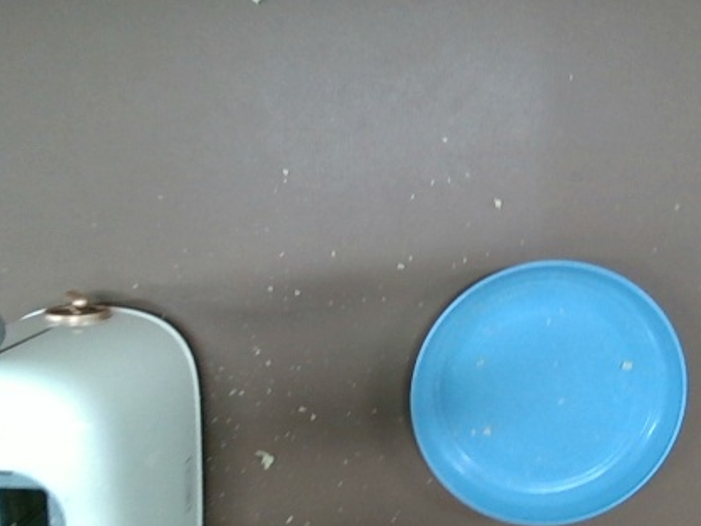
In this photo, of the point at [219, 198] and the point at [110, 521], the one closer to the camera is the point at [110, 521].
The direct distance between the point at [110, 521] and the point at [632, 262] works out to 37.5 cm.
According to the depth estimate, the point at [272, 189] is 46.7 cm from the camera.
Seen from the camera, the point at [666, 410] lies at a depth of 45.2 cm.
